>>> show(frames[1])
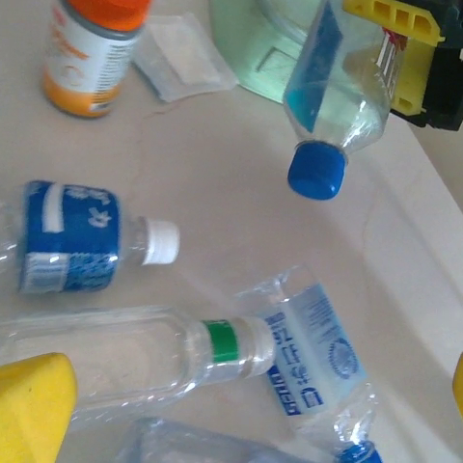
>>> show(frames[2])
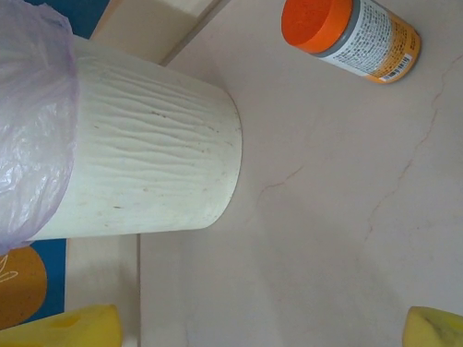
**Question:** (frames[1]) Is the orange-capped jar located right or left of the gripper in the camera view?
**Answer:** left

